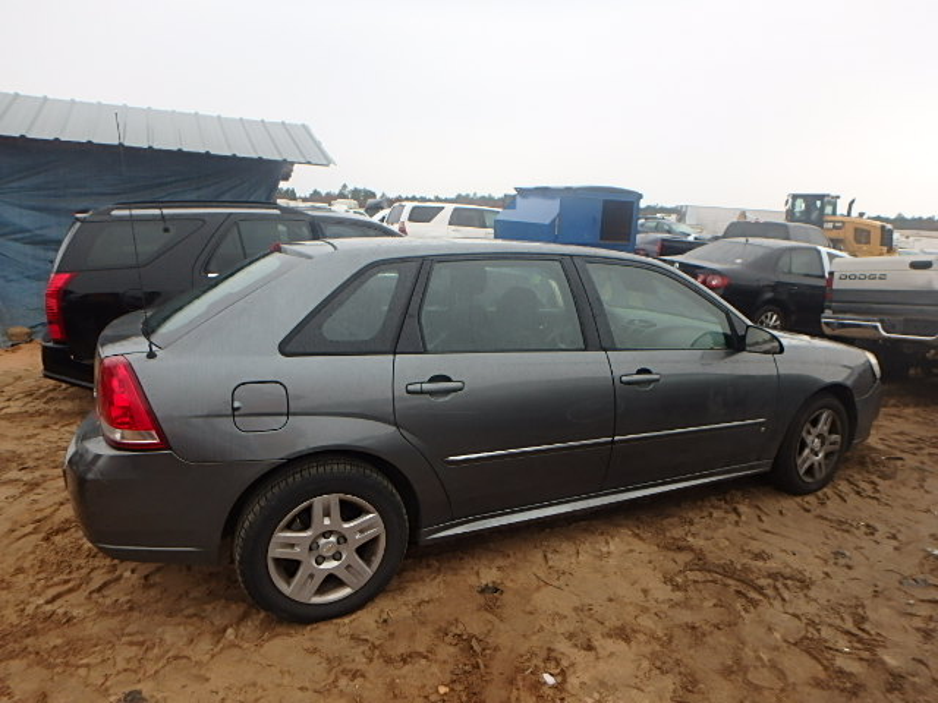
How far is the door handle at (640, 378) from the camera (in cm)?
262.5
